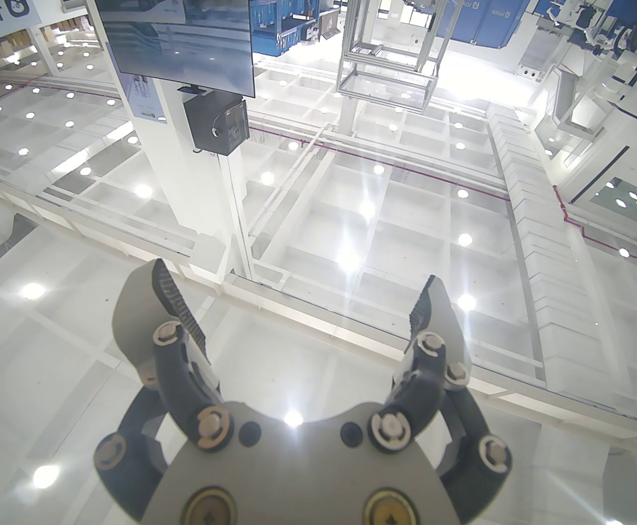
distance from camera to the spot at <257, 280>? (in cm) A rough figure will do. 302
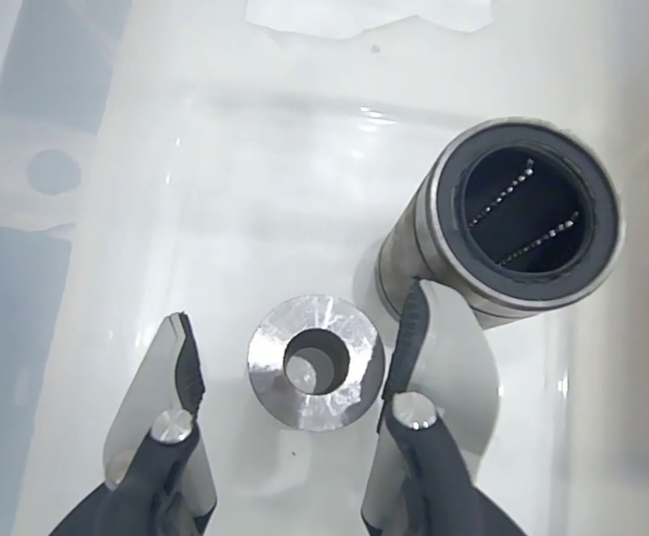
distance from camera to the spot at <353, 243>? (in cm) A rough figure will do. 18
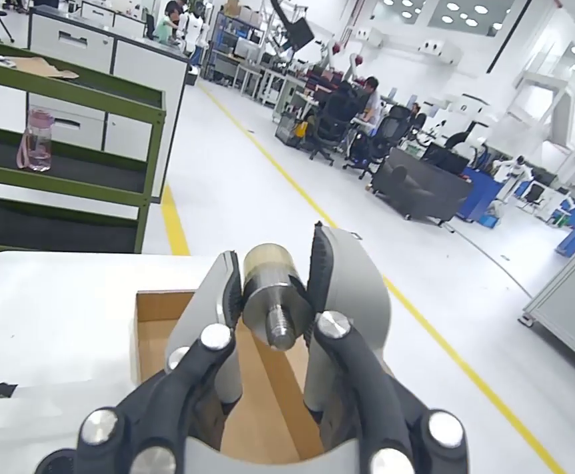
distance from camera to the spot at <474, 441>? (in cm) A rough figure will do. 128
